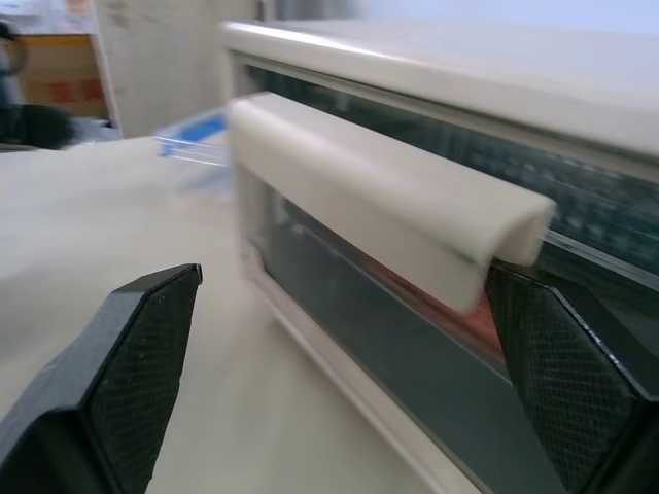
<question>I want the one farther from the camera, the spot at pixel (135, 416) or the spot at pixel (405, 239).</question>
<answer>Ranking the spot at pixel (135, 416) and the spot at pixel (405, 239) by depth, the farther comes out as the spot at pixel (405, 239).</answer>
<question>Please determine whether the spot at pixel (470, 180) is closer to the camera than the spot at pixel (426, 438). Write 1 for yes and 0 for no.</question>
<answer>1</answer>
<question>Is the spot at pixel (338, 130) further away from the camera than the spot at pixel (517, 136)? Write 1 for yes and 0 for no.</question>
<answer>1</answer>
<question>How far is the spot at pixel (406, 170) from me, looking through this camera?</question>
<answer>Seen from the camera, the spot at pixel (406, 170) lies at a depth of 104 mm.</answer>
